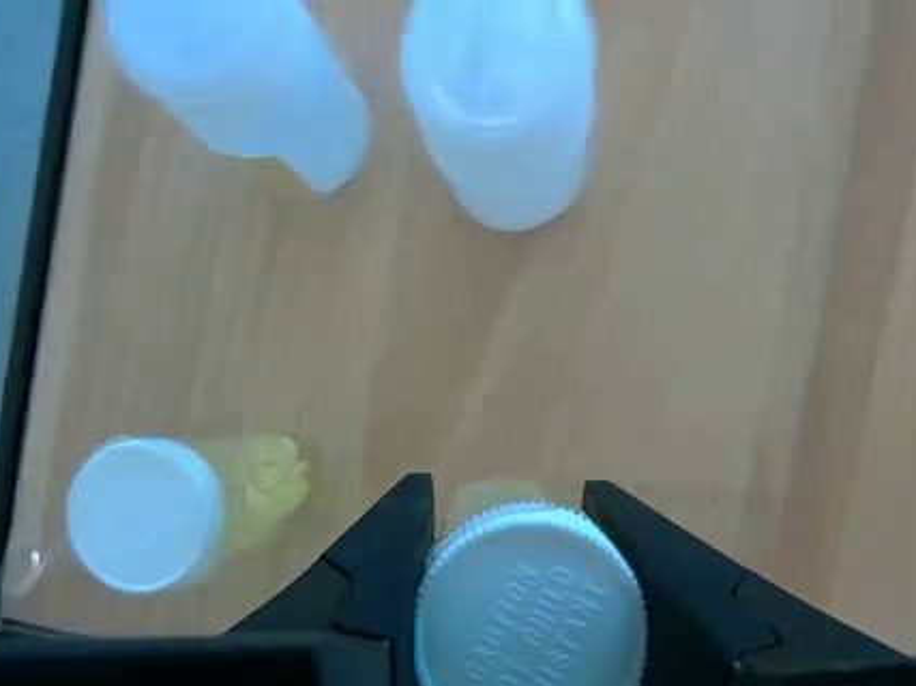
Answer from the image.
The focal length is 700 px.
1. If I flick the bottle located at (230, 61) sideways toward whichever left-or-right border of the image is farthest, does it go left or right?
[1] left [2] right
2
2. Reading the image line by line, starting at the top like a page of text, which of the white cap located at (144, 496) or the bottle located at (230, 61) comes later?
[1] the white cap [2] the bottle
1
